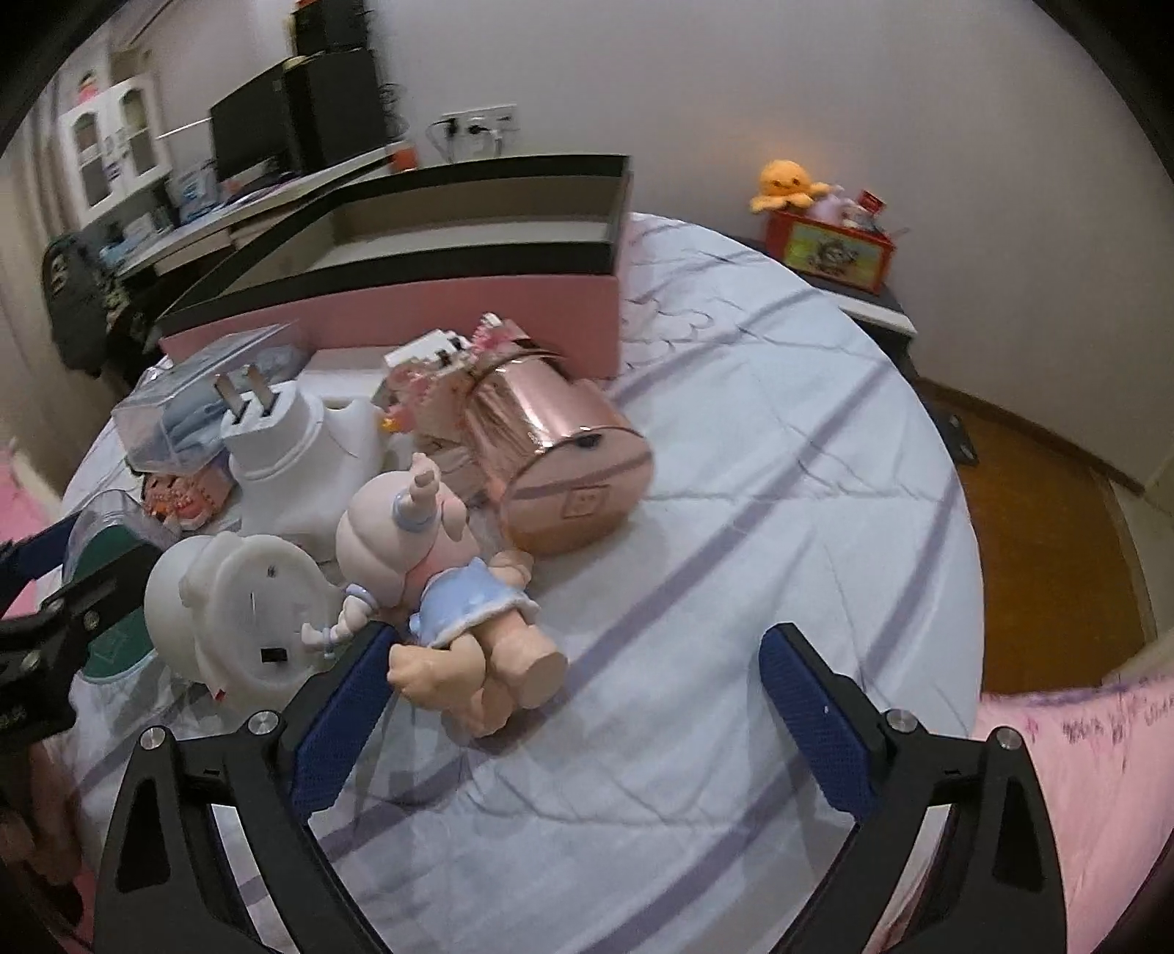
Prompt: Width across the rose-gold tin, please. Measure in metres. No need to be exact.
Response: 0.04

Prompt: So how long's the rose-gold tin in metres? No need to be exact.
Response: 0.06

